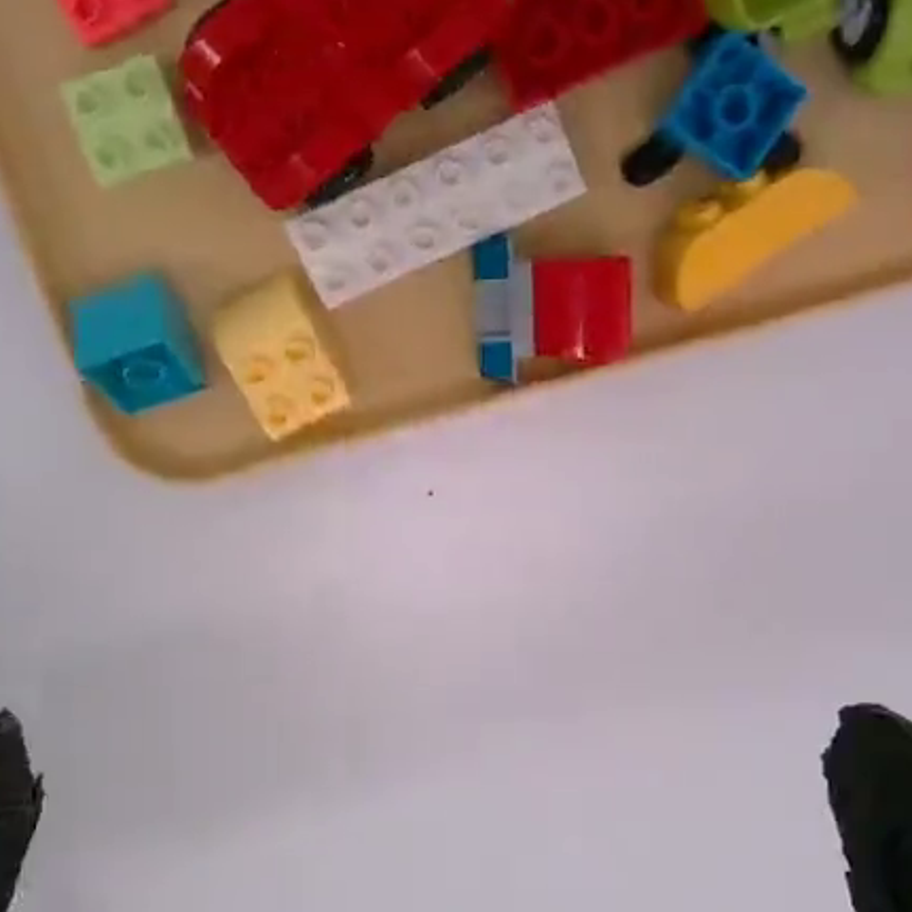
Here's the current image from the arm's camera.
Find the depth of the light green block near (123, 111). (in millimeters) about 264 mm
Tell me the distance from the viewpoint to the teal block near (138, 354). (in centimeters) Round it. about 28 cm
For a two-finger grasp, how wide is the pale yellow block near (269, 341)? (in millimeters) about 33 mm
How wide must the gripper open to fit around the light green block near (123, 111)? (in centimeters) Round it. about 3 cm
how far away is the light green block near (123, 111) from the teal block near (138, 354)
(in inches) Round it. about 3 in
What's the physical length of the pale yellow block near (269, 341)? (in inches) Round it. about 2 in
